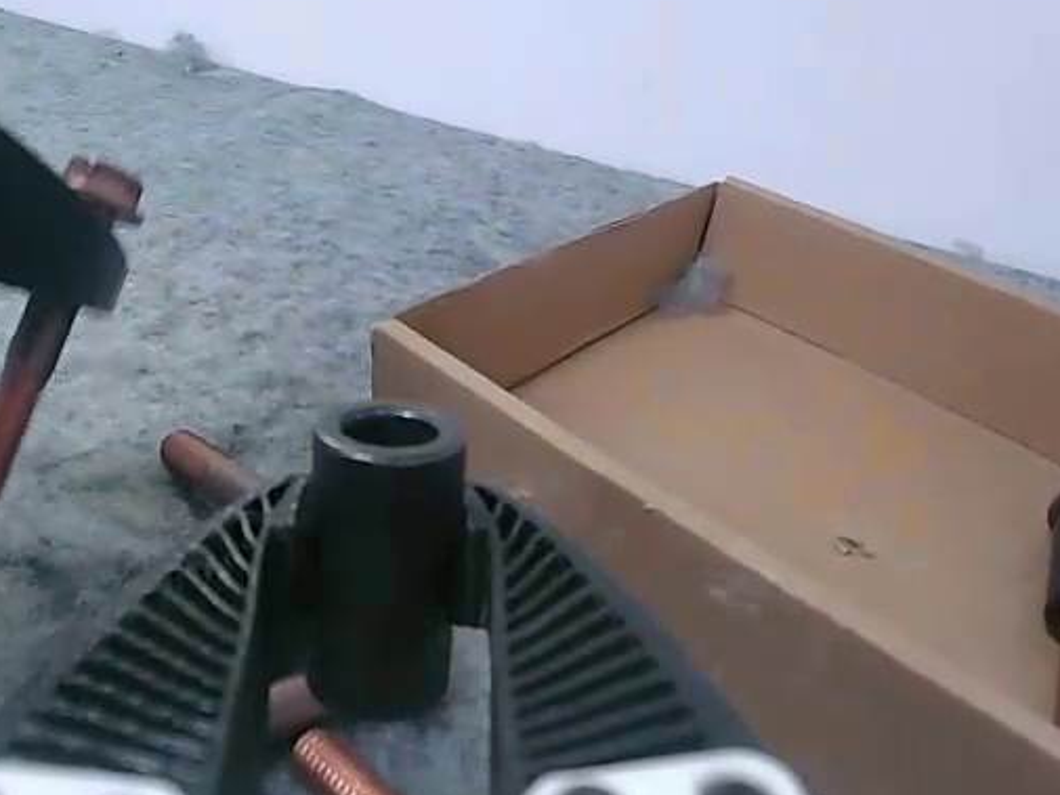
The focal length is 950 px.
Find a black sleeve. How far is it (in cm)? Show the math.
Location: (383, 607)
Edge pixels: (379, 403), (379, 720)
Apparent span = 720 - 403 = 317 px
Physical span ≈ 3.9 cm
Distance from the camera = focal length * physical span / apparent span = 950 * 3.9 / 317 = 11.7 cm
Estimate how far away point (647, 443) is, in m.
0.243
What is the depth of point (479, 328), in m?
0.236
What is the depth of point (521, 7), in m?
0.440
